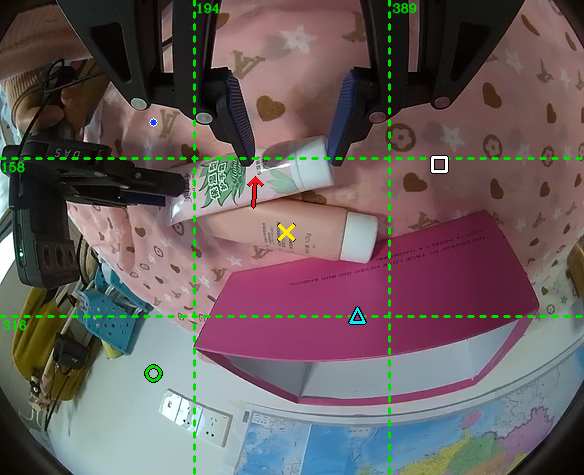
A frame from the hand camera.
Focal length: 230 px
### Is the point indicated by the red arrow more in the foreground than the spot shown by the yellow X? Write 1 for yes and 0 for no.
1

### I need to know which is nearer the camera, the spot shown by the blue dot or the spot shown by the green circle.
The spot shown by the blue dot.

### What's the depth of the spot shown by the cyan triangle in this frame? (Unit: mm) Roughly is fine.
140 millimeters.

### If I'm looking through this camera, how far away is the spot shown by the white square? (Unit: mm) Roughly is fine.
134 millimeters.

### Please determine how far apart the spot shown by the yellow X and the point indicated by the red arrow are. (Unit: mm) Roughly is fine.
48 millimeters.

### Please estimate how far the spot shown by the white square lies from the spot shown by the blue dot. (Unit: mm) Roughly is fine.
228 millimeters.

